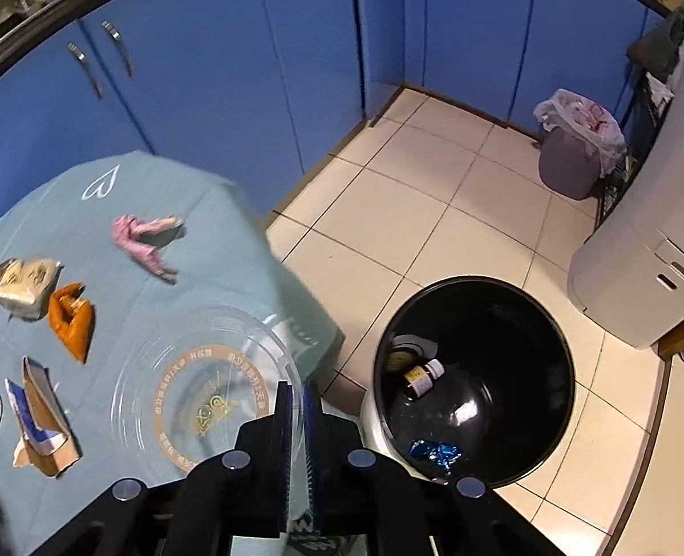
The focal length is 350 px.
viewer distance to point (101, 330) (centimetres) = 20.0
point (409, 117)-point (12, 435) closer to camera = point (12, 435)
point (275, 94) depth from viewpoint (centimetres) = 75.3
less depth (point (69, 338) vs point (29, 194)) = point (69, 338)
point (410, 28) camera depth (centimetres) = 109.3
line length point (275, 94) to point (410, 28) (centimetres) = 76.4
